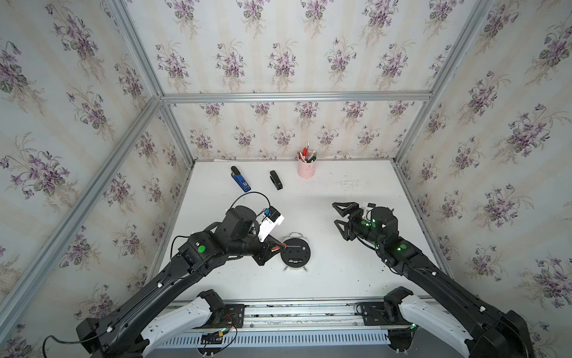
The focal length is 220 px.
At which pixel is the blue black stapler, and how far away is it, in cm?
(242, 183), 108.2 cm
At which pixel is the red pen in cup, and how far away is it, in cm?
(305, 150), 109.1 cm
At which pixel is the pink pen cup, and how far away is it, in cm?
(306, 166), 108.5 cm
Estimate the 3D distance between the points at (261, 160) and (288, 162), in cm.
15.9
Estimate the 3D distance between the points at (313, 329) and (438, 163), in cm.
86.4
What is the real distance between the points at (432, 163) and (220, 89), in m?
1.025
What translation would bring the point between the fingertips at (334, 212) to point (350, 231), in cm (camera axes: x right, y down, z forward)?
3.5, 5.0, -8.1
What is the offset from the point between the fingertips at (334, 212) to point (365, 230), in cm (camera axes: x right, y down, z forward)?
7.1, 3.6, -12.3
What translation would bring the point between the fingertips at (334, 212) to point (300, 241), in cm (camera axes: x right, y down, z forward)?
-11.7, 13.2, 9.7
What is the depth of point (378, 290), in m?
0.808
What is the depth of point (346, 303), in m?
0.784
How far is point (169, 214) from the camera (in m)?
1.060
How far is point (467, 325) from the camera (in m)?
0.441
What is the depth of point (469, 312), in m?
0.435
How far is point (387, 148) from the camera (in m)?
1.228
